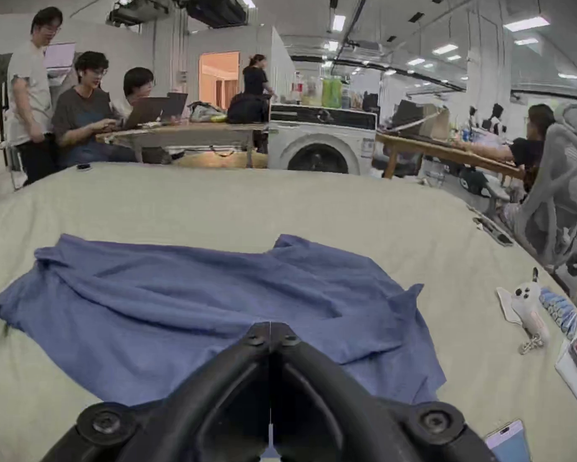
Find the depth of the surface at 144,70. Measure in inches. Maybe 50.9 in.
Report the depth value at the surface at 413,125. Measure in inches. It's about 44.6 in away.
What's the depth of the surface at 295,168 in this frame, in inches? Estimated at 52.2 in.
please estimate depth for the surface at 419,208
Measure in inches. Estimated at 27.5 in.
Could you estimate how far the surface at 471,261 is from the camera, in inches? About 16.9 in.
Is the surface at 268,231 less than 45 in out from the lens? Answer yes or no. Yes
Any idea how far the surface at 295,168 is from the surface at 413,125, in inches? roughly 28.7 in
